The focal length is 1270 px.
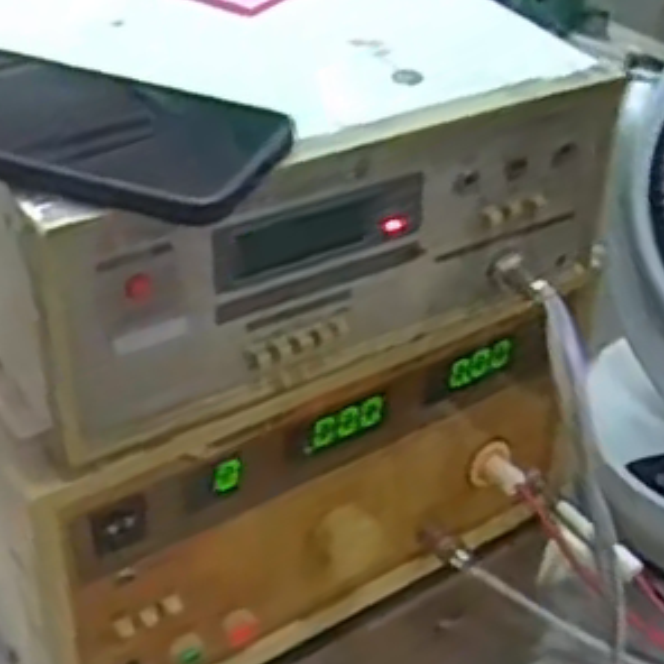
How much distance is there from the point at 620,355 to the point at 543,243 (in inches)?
6.76

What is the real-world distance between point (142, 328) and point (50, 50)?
14.4 centimetres

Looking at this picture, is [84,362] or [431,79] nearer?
[84,362]

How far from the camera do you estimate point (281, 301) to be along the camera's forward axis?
0.52 m

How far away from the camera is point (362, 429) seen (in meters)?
0.61

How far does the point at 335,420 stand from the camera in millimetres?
599

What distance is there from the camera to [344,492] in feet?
2.06

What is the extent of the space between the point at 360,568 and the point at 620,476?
0.552 ft

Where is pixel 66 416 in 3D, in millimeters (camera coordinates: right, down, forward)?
(-101, 32, 490)

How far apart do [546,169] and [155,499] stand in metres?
0.22

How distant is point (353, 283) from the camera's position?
54.1 cm

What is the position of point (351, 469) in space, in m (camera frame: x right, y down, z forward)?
(0.010, 0.068, 0.629)

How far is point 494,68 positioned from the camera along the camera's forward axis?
1.809 feet

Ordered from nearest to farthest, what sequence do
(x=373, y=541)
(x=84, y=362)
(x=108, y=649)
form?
(x=84, y=362)
(x=108, y=649)
(x=373, y=541)

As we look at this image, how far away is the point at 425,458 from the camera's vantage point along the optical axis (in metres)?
0.69

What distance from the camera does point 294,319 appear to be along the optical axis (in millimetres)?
530

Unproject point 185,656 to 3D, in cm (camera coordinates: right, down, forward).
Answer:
(-7.1, 15.6, 61.4)

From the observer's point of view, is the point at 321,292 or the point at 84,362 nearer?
the point at 84,362

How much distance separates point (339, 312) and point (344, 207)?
53 mm

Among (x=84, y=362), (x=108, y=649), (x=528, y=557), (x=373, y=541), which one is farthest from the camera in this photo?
(x=528, y=557)

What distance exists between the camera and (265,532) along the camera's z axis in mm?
605

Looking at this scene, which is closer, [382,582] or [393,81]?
[393,81]
